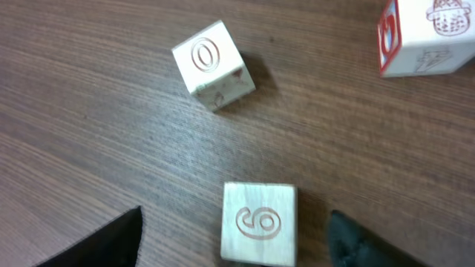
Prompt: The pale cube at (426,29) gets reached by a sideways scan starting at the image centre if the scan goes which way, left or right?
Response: Right

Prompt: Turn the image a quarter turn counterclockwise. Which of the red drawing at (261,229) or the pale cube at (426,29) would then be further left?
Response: The pale cube

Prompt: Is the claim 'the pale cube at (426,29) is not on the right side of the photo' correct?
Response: No

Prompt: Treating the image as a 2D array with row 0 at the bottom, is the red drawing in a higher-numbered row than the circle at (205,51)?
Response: No

